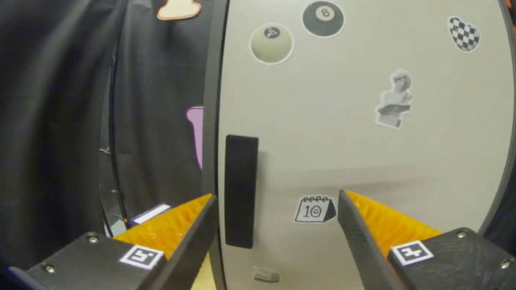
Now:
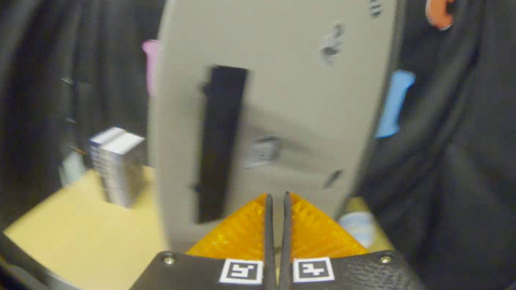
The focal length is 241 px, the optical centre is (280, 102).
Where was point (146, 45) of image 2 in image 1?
[190, 113]
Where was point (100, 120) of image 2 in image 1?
[146, 191]
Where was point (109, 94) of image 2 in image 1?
[154, 164]
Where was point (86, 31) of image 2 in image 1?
[119, 96]
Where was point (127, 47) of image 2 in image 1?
[168, 113]
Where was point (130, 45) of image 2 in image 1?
[171, 111]
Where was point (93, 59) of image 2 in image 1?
[131, 126]
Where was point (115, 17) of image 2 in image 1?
[149, 78]
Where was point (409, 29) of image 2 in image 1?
hidden
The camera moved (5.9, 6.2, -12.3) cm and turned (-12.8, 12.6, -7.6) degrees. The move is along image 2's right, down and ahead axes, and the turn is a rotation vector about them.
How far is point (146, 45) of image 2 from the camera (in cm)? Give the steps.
Same point in image 1: (190, 113)
Lens distortion: too large to triangulate
Depth by eye ≈ 73.8 cm
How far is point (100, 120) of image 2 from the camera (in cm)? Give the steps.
Same point in image 1: (146, 191)
Lens distortion: too large to triangulate
Depth by eye ≈ 80.1 cm
